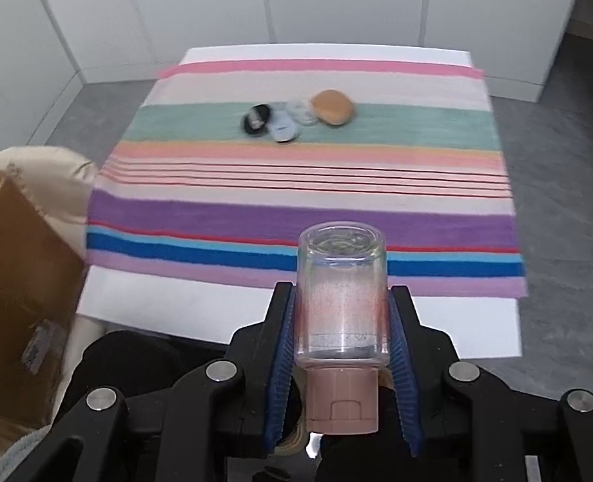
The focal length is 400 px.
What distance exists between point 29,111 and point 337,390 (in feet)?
5.258

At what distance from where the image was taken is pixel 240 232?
1.658 feet

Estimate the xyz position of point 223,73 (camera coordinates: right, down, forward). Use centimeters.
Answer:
(-13.6, -29.7, 66.4)

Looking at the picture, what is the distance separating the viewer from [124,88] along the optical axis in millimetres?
1414

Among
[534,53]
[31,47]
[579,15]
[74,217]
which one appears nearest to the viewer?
[74,217]

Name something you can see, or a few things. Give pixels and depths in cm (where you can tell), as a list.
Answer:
- striped table (309, 182): 52.9 cm
- clear bottle (343, 298)

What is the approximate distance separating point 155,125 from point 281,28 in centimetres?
71.5

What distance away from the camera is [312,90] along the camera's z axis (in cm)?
61.5

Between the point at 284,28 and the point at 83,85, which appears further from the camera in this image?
the point at 83,85

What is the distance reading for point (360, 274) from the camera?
0.415 ft

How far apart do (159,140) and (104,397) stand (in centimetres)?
59.1

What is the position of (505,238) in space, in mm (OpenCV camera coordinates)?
(262, 1, 455)

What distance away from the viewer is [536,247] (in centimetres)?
91.5

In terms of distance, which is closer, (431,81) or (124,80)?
(431,81)

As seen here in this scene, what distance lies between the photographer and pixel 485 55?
41.11 inches

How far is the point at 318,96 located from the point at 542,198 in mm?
787

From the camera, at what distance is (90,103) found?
1.406 m

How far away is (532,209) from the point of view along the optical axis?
0.964m
